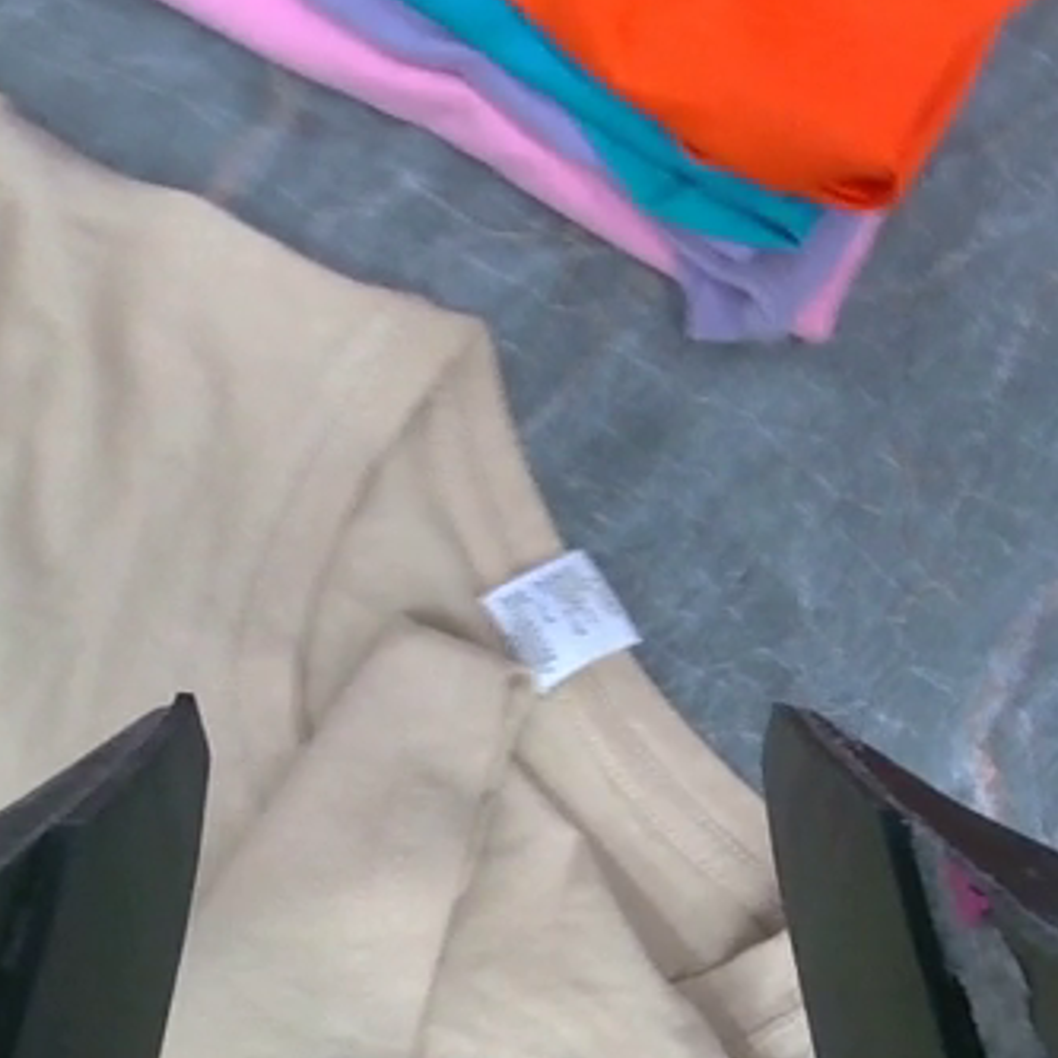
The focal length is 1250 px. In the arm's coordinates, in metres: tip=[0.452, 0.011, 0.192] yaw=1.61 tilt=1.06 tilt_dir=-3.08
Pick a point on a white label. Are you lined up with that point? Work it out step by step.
White label: pixel (560, 617)
Where the gripper would land if lowered vertically: (510, 772)
Gap right in the image ≈ 0.014 m
Gap up in the image ≈ 0.038 m
Image right, in the arm's axes = (cos(yaw), sin(yaw)) = (cos(1.61), sin(1.61)) = (-0.039, 0.999)
Image up, in the arm's axes = (-sin(yaw), cos(yaw)) = (-0.999, -0.039)
Move = gap right * image right + gap up * image up = 0.014 * (-0.039, 0.999) + 0.038 * (-0.999, -0.039) = (-0.039, 0.013) m
Target = tip + move = (0.452, 0.011) + (-0.039, 0.013) = (0.413, 0.024) m
Length of the move = sqrt((-0.039)^2 + 0.013^2) = 0.041 m
Lined up (within 0.02 m)? 0.041 >= 0.02, so no
